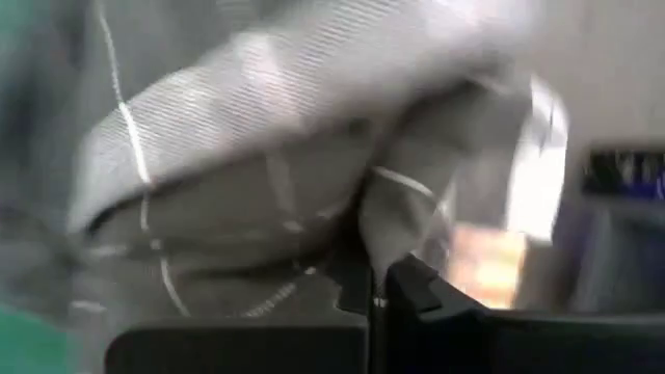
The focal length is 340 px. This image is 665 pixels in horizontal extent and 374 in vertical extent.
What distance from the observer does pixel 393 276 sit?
0.080m

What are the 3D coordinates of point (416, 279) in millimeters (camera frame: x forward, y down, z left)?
(73, 20, -17)

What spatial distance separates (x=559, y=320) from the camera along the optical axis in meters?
0.036

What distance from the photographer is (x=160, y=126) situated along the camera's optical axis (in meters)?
0.103

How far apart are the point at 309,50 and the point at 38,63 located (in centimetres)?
12.8

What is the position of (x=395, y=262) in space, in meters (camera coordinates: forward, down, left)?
(0.084, 0.019, -0.015)

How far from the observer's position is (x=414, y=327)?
2.62 inches

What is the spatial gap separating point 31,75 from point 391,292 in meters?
0.173

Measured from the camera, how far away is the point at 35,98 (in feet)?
0.473

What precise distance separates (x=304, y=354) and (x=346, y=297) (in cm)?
2.9

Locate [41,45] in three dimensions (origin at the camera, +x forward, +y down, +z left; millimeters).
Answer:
(144, -61, 126)

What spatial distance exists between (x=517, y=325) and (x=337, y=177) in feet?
0.254

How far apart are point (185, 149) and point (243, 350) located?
81 millimetres

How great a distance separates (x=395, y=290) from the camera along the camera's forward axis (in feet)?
0.254

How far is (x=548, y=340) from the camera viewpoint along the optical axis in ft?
0.117

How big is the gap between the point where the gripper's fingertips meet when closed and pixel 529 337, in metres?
0.074

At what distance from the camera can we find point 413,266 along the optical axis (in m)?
0.080

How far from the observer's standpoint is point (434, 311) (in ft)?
0.200

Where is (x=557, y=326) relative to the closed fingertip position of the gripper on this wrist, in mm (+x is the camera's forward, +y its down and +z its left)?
(-74, -4, -13)

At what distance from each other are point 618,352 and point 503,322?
1.2 cm
